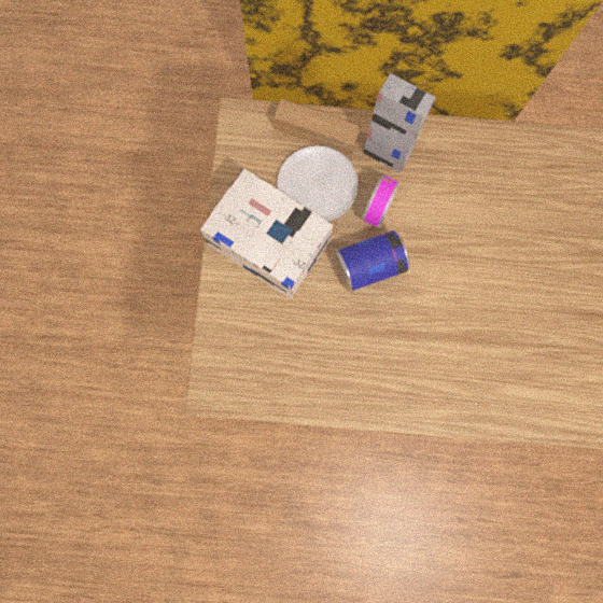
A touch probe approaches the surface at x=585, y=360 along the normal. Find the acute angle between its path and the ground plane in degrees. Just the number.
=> 90
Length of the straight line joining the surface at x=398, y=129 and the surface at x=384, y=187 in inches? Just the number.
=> 3.8
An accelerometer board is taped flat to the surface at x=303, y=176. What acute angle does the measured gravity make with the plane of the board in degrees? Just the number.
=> 90
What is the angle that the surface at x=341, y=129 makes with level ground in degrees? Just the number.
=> 0
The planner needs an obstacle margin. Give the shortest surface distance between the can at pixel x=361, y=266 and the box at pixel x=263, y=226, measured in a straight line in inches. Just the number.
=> 0.9
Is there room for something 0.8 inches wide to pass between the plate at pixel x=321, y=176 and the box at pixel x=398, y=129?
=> Yes
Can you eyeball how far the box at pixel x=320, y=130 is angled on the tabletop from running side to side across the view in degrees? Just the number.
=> 20
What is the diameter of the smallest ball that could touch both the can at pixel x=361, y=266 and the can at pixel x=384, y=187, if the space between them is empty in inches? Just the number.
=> 0.6
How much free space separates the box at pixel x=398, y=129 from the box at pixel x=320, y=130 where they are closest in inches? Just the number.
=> 0.7
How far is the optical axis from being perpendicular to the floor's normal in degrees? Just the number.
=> 80
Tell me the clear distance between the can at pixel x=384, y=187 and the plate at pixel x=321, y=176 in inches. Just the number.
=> 1.0
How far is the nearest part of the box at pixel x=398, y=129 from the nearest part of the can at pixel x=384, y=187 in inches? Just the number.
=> 1.4
